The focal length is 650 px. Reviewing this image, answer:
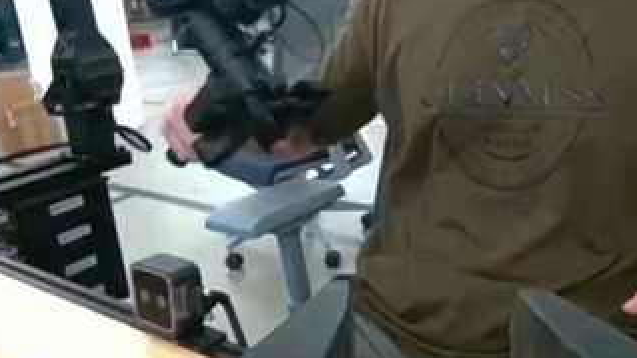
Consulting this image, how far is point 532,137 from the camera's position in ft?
1.959

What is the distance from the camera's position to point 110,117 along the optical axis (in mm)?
916

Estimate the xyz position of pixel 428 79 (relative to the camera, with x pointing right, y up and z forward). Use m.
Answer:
(0.111, 0.099, 0.642)

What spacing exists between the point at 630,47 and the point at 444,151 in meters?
0.197

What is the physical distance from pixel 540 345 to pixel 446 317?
60.0 centimetres

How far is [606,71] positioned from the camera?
57.1 centimetres

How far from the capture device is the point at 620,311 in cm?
61.2

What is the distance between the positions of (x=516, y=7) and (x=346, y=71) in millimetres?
201

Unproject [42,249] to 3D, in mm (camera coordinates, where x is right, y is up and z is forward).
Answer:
(-341, -88, 835)

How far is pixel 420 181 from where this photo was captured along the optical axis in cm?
67.5

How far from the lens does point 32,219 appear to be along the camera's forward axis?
82.6 cm

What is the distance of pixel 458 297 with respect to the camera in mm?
654

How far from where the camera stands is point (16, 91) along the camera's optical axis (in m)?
3.653

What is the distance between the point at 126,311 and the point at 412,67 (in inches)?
13.94

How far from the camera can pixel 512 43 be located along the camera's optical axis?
603 mm

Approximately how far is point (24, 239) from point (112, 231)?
11.5 cm

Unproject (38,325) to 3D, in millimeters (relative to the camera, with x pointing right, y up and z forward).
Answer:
(-212, -112, 510)
